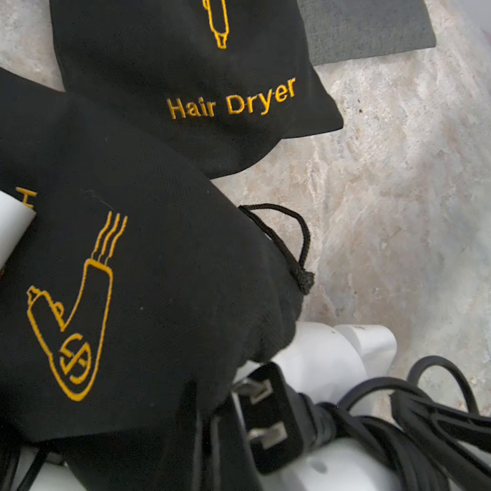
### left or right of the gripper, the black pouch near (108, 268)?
Left

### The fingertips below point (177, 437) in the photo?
No

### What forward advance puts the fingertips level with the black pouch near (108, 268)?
Roughly 56 millimeters

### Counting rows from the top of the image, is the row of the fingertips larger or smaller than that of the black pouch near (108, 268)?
Larger

